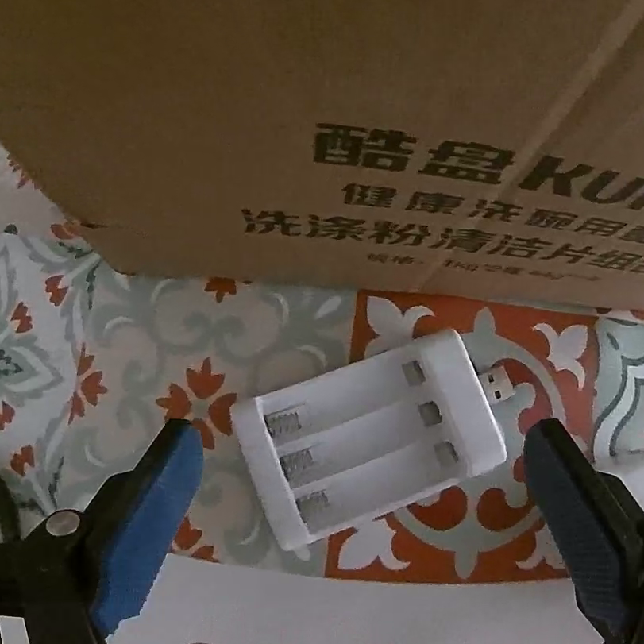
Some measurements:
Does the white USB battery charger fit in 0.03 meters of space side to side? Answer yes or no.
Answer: No
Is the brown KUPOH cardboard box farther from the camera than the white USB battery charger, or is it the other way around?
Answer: The white USB battery charger
